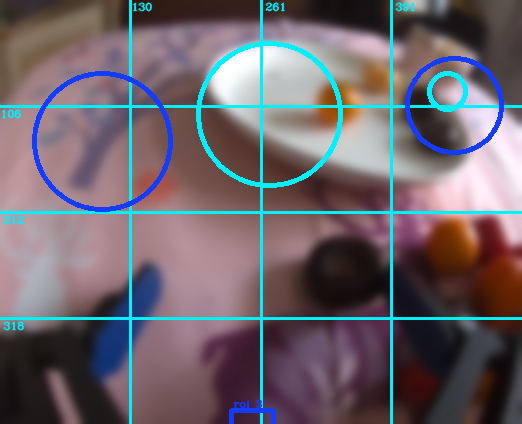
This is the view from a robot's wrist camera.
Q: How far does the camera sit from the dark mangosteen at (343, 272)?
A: 11.2 centimetres
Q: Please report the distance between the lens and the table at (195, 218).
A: 15.5 centimetres
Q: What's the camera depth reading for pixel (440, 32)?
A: 93.5 centimetres
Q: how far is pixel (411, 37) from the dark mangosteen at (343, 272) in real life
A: 40.7 centimetres
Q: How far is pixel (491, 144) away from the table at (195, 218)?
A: 37.1 centimetres
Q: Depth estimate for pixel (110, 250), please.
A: 13.6 centimetres
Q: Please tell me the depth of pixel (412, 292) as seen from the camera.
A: 8.5 centimetres
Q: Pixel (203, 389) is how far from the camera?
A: 10.0 centimetres
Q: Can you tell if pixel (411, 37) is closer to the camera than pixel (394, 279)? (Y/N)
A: N
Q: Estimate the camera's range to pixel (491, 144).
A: 25.1 centimetres
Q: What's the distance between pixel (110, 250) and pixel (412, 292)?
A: 15.1 centimetres
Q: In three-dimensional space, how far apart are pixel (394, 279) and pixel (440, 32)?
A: 155.8 centimetres
